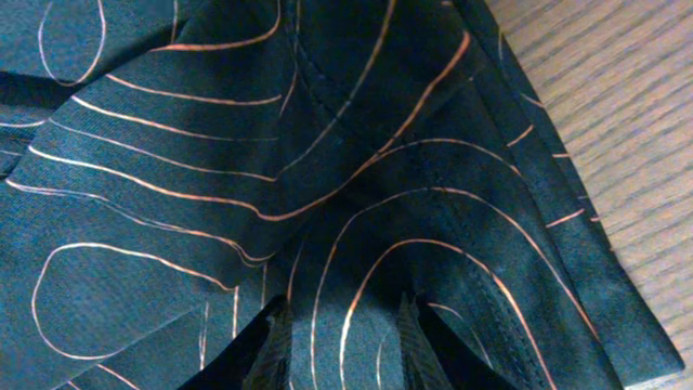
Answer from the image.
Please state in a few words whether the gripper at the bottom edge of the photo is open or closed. Open
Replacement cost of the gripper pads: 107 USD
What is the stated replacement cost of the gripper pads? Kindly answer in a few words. 107 USD
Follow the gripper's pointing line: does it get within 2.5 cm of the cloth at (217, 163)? no
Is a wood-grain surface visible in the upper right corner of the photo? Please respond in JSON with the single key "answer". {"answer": "yes"}
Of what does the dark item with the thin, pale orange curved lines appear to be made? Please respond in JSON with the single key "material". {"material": "fabric"}
